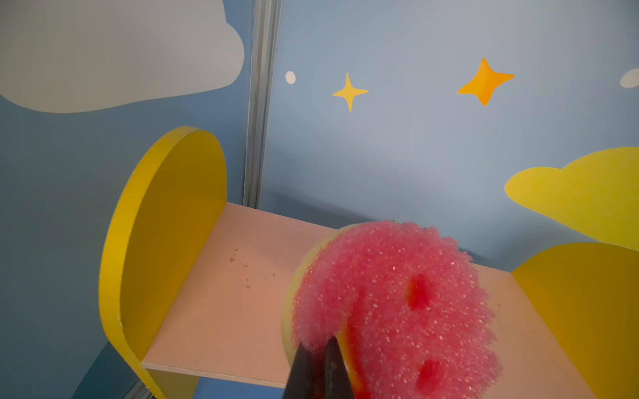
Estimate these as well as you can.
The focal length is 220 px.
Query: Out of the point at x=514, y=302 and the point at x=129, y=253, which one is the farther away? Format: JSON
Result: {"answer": "point at x=514, y=302"}
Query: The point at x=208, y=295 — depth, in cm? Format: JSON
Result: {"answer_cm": 22.8}
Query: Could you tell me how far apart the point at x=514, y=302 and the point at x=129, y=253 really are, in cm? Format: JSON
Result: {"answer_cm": 48.1}
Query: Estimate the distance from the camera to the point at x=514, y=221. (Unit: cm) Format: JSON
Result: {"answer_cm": 41.6}
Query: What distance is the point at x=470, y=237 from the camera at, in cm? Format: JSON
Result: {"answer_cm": 46.4}
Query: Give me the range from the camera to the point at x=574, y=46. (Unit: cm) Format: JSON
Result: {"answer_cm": 28.3}
